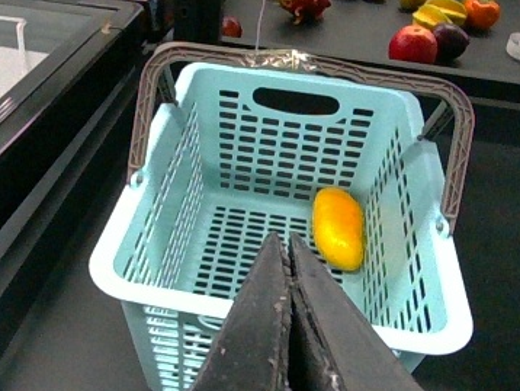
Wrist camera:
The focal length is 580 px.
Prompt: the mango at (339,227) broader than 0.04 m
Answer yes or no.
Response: Yes

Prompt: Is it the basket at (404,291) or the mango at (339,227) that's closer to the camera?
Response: basket

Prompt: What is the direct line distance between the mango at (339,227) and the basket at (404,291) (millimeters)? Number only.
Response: 183

